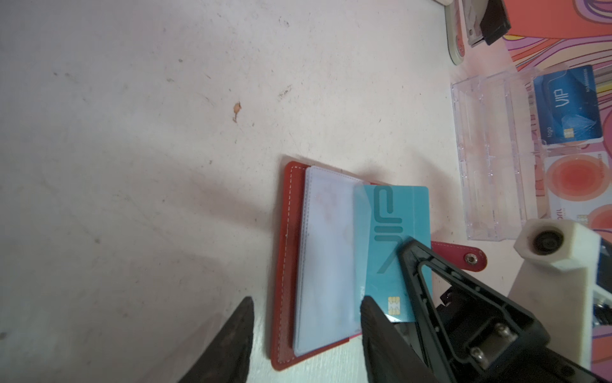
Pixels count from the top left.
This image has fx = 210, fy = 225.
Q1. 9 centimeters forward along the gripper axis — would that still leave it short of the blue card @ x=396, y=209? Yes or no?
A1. No.

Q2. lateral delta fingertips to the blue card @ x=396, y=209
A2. Right 6.5 centimeters.

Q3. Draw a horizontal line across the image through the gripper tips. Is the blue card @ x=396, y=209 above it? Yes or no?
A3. Yes.

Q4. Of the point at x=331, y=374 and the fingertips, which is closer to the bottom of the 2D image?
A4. The point at x=331, y=374.

